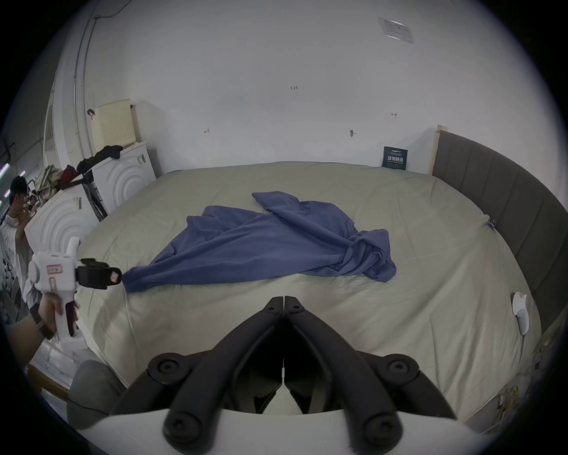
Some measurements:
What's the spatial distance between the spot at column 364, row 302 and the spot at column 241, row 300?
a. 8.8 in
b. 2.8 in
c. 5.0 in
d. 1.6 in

a.

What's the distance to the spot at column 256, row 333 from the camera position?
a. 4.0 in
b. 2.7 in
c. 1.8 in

b.

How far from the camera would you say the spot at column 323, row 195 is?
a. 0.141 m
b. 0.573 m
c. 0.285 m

b.

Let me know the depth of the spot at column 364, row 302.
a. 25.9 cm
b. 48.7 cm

a.

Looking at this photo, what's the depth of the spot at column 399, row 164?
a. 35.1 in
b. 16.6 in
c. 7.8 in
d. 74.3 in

a.

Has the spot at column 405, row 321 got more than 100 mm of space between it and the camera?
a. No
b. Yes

b.

